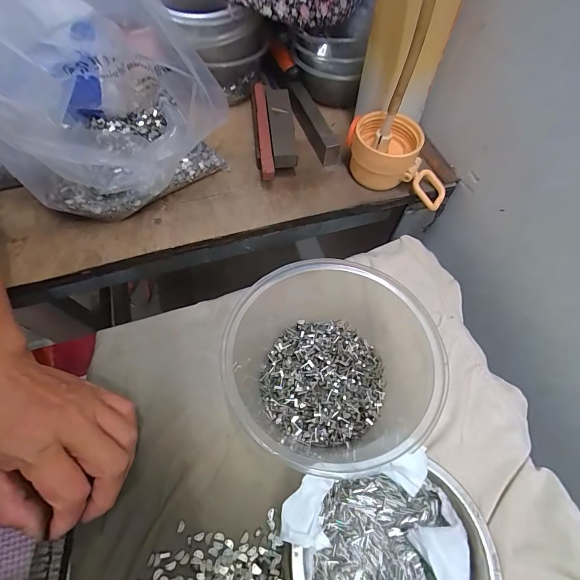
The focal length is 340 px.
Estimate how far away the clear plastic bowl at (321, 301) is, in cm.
24.8
